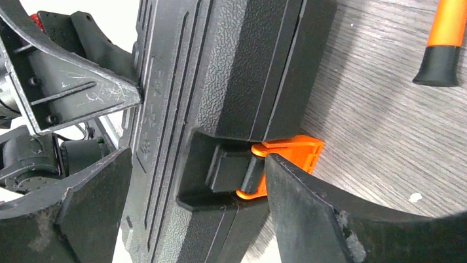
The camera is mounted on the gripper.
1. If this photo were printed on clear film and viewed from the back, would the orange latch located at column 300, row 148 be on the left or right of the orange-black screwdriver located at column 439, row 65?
right
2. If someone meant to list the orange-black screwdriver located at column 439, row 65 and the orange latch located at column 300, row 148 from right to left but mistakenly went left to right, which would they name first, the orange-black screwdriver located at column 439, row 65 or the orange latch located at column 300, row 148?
the orange latch
